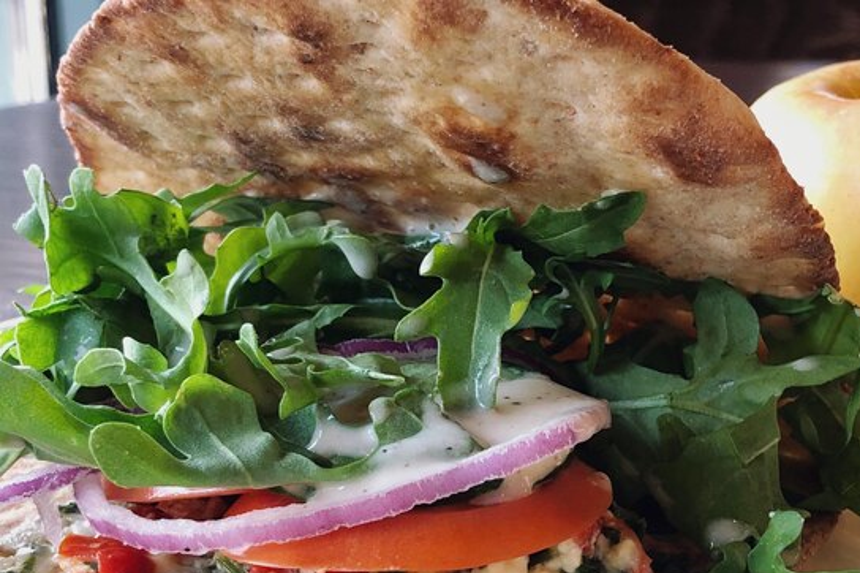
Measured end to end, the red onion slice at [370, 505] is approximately 7cm.
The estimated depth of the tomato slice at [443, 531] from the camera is 25cm.
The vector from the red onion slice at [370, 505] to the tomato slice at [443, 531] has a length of 1cm.
